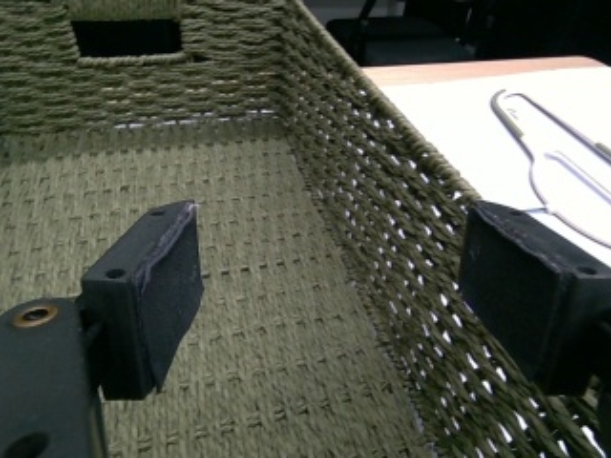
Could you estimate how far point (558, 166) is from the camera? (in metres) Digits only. 0.407
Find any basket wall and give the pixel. (379, 208)
